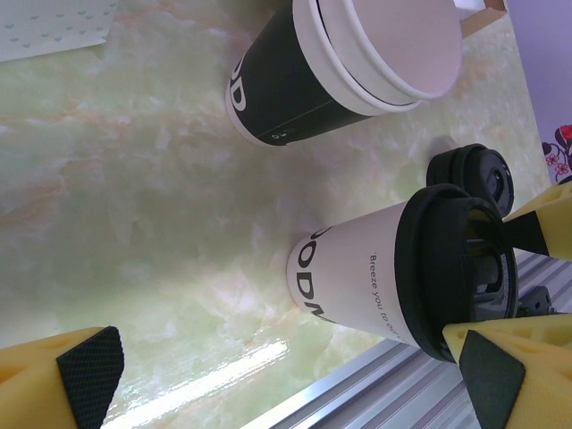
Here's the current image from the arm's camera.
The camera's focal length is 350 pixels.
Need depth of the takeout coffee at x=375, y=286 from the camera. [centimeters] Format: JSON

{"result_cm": 17}

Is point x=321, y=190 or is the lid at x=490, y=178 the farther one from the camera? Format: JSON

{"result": "lid at x=490, y=178"}

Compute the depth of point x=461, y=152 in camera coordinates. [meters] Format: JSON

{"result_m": 0.35}

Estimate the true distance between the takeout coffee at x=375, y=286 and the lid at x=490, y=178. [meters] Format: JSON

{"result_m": 0.25}

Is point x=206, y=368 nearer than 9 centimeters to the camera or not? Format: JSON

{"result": false}

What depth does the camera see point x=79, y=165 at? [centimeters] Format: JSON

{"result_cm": 18}

